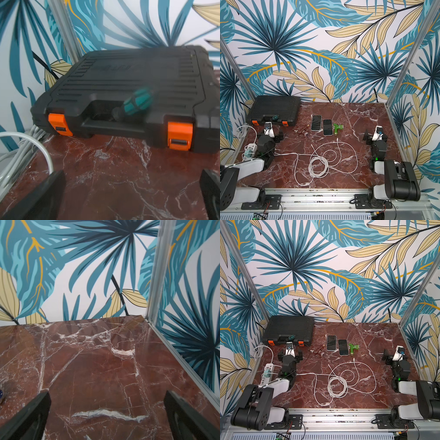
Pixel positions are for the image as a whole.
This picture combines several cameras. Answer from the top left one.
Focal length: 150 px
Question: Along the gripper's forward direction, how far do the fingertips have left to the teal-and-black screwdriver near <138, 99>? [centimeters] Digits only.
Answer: 13.3

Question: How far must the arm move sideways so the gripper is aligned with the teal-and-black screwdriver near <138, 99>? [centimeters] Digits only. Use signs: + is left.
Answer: -0.9

